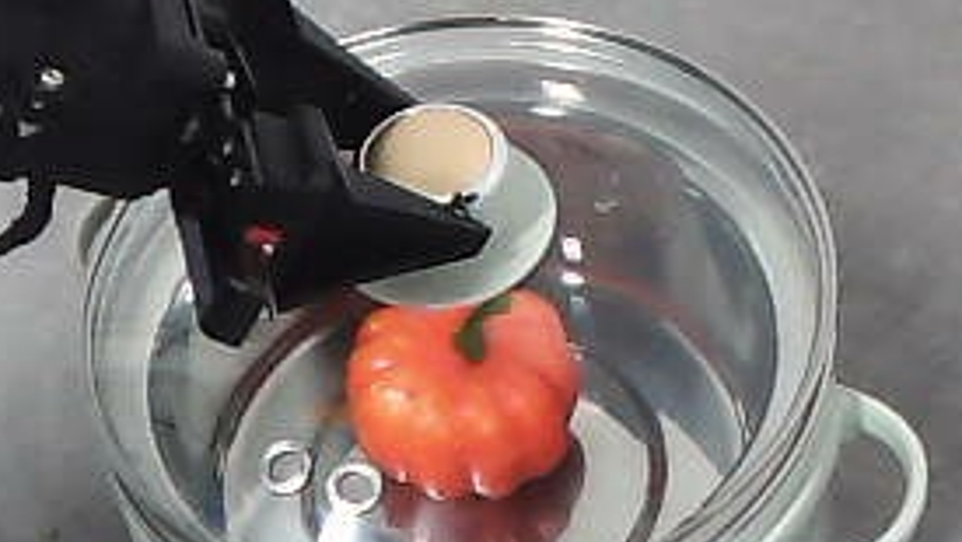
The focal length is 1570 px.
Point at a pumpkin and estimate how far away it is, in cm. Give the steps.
Pixel: (463, 389)
Opposite edges: (350, 415), (579, 385)
Apparent size = √((579 − 350)² + (415 − 385)²) = 231 px
True size ≈ 7.9 cm
Depth = focal length × true size ÷ apparent size = 1570 × 7.9 ÷ 231 = 53.7 cm
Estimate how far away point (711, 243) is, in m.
0.548
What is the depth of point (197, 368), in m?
0.556
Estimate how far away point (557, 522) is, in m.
0.560
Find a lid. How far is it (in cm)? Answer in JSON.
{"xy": [687, 260], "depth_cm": 56.4}
